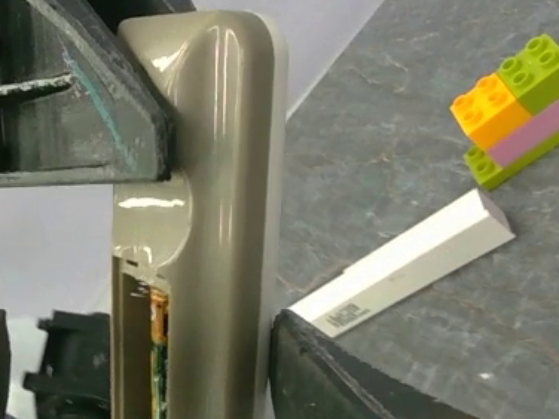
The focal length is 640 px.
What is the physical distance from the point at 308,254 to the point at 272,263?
404 millimetres

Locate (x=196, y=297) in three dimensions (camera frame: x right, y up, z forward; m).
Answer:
(-0.017, -0.018, 0.133)

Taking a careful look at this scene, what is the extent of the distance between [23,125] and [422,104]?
41.6 cm

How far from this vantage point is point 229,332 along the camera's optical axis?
13.2cm

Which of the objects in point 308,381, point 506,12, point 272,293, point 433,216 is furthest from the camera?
point 506,12

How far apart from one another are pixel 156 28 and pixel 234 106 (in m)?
0.025

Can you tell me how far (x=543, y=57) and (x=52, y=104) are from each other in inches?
12.67

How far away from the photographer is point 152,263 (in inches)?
5.47

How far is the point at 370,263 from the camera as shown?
0.437 meters

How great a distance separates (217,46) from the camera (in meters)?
0.123

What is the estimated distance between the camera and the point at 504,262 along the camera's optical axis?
15.97 inches

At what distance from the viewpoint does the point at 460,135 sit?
0.488m

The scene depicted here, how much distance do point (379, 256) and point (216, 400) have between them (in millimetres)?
310

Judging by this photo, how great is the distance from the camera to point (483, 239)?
408mm

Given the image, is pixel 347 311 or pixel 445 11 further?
pixel 445 11

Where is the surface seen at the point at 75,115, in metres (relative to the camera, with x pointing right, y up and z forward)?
(-0.046, 0.022, 0.142)

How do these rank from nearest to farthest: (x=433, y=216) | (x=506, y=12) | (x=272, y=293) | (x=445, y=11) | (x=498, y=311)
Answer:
1. (x=272, y=293)
2. (x=498, y=311)
3. (x=433, y=216)
4. (x=506, y=12)
5. (x=445, y=11)

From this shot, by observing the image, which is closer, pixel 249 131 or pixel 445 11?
pixel 249 131

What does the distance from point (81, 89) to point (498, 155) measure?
33.2cm

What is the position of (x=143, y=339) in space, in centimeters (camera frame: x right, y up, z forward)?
(-3.3, -3.1, 15.2)

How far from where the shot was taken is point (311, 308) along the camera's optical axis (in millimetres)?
456

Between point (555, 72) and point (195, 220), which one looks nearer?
point (195, 220)

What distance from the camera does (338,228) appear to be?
0.530 m
